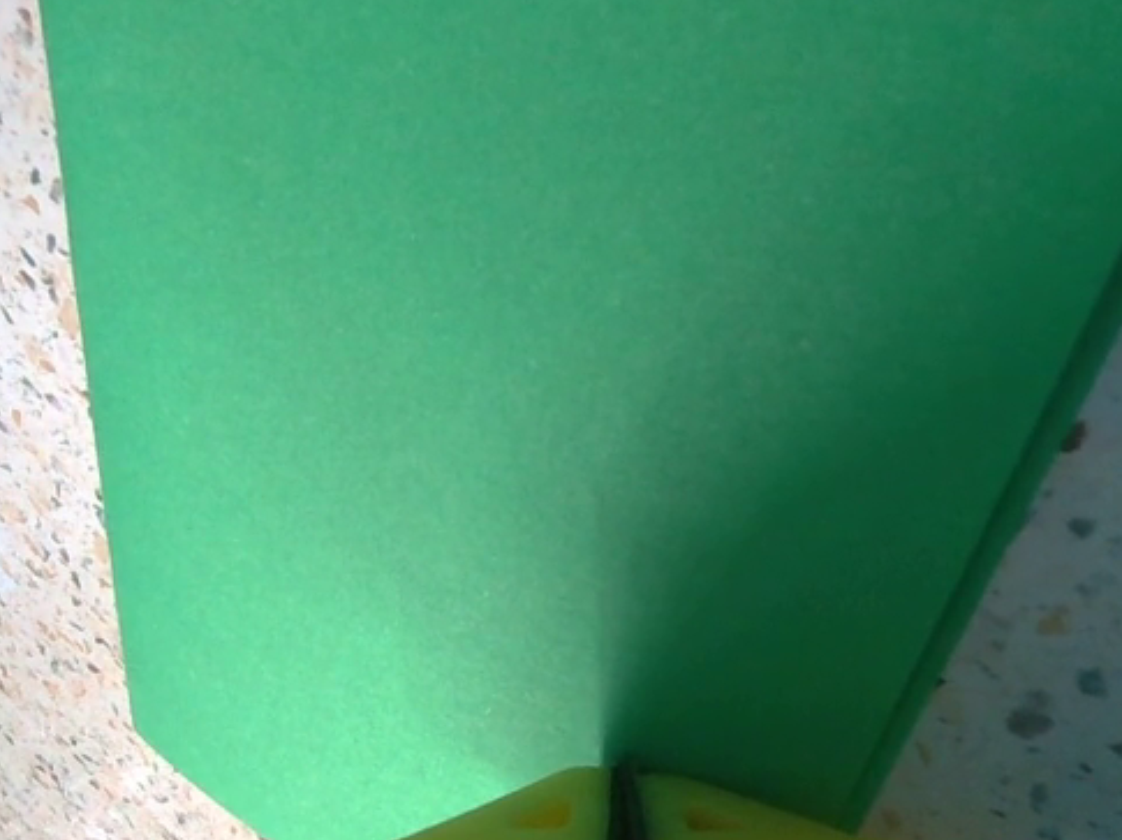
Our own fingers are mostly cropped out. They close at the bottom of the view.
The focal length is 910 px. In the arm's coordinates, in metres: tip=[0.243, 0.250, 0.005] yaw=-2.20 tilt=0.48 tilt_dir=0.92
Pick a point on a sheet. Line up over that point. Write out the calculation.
Sheet: pixel (544, 329)
Spot straight below the gripper: (629, 813)
Error right in the image ≈ -0.007 m
Error up in the image ≈ 0.051 m
Image right, in the arm's axes = (cos(yaw), sin(yaw)) = (cos(-2.20), sin(-2.20)) = (-0.589, -0.808)
Image up, in the arm's axes = (-sin(yaw), cos(yaw)) = (0.808, -0.589)
Move = error right × image right + error up × image up = -0.007 × (-0.589, -0.808) + 0.051 × (0.808, -0.589) = (0.045, -0.024) m
New position = tip + move = (0.243, 0.250) + (0.045, -0.024) = (0.288, 0.226) m
Distance to move = √(0.045² + (-0.024)²) = 0.051 m
Lined up before the move (within 0.02 m)? 0.051 ≥ 0.02, so no
